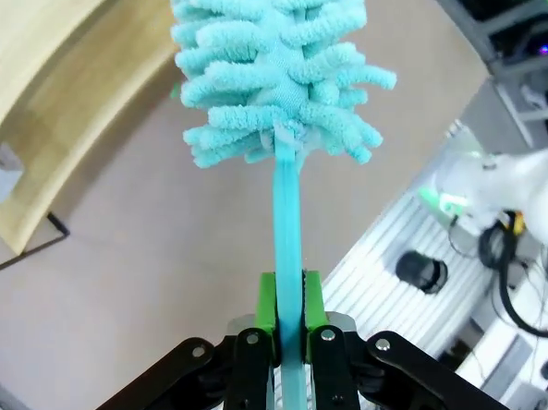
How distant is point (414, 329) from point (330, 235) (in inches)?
17.42

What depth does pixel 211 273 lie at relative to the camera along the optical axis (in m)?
0.523

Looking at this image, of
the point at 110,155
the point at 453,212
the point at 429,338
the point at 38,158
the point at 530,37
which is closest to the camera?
the point at 38,158

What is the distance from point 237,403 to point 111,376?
0.574 metres

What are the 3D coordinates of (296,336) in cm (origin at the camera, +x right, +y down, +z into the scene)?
(0.8, 4.9, 11.9)

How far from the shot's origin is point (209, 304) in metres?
0.526

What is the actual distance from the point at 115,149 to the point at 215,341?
1.165 feet

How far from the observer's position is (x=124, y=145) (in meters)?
0.479

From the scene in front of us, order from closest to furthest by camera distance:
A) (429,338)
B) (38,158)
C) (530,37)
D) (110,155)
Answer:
(38,158), (110,155), (429,338), (530,37)

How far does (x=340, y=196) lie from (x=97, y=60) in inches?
16.37

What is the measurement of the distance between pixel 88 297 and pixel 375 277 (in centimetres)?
60.0

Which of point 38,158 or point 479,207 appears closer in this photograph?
point 38,158

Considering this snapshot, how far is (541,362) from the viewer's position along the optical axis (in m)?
0.788

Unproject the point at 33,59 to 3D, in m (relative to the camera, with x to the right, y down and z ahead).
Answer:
(-0.140, -0.084, 0.146)

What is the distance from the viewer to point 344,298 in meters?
0.727

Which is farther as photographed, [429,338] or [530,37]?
[530,37]

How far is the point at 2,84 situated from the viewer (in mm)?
143

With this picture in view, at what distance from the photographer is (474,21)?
1.457m

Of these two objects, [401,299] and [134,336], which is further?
[401,299]

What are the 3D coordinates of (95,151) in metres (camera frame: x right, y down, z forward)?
(-0.279, -0.083, 0.470)

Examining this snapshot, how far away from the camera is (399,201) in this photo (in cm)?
73.0

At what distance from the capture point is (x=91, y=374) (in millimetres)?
495

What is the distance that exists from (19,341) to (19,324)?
0.124 ft
